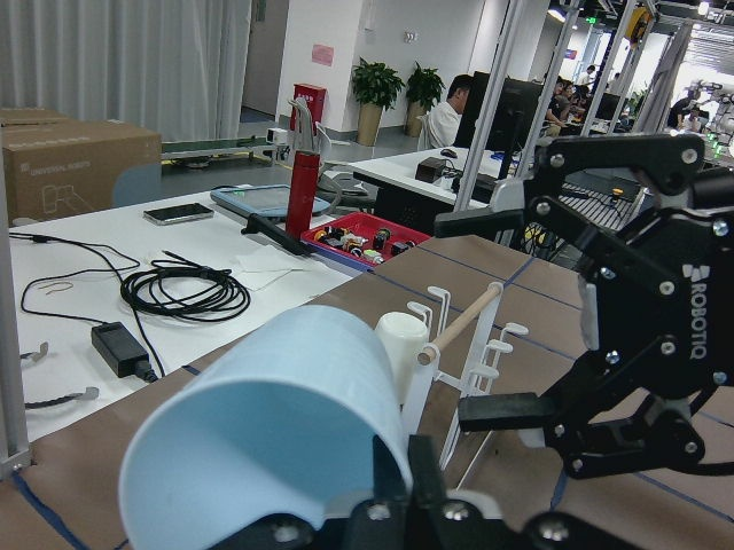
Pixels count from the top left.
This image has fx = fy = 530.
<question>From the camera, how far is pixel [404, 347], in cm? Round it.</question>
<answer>It's 57 centimeters away.</answer>
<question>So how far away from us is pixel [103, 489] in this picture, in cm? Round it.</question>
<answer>I'd say 51 centimeters.</answer>
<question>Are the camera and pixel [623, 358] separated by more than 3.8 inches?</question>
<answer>yep</answer>
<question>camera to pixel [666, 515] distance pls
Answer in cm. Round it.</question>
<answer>About 63 centimeters.</answer>
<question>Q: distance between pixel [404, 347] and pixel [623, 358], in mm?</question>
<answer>Somewhere around 362 millimeters.</answer>
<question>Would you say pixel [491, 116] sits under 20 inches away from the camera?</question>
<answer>nope</answer>
